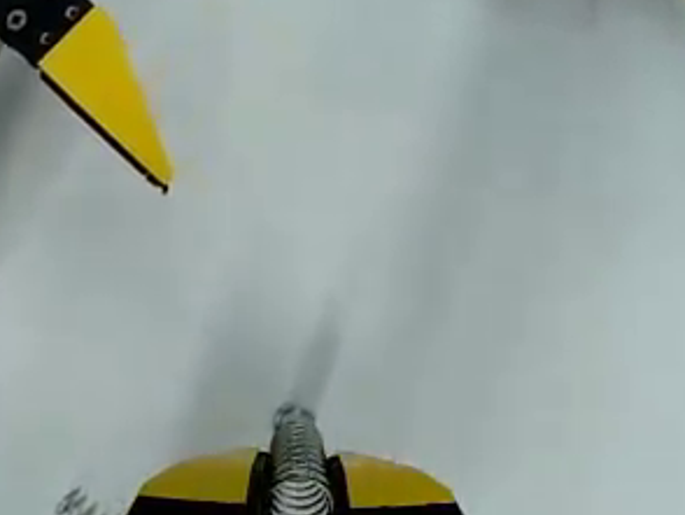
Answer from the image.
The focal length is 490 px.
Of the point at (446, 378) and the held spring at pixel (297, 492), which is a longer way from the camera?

the point at (446, 378)

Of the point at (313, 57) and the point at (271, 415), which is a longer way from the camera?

the point at (313, 57)

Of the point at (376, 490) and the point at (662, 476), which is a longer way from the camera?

the point at (662, 476)

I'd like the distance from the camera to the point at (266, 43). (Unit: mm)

237 mm

